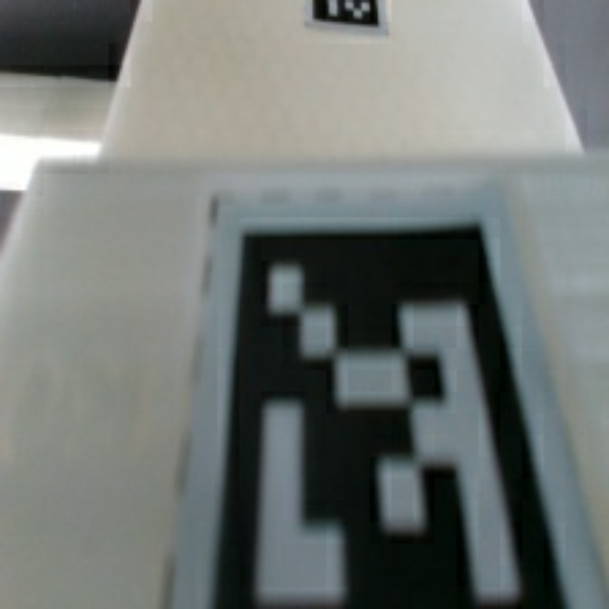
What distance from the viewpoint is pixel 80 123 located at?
0.224 m

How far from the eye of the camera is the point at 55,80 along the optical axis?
0.232 m

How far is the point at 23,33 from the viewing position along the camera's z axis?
223mm
